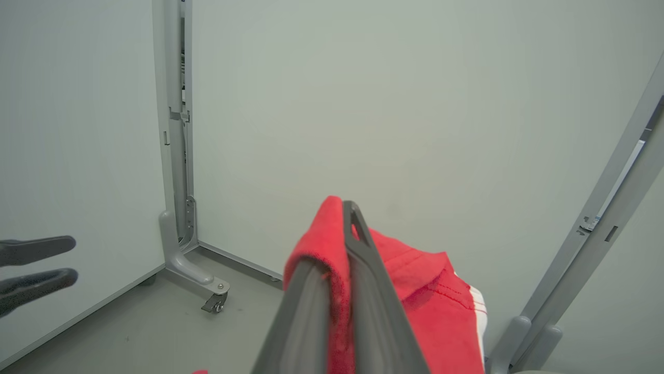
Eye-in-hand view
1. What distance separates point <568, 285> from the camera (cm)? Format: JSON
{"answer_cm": 49.4}
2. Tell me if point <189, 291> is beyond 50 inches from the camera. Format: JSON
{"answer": false}
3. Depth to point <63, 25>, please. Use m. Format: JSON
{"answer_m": 0.361}
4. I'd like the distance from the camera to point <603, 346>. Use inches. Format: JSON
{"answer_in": 19.5}
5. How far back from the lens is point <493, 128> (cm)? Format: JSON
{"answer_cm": 45.9}
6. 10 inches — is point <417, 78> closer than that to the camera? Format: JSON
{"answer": false}
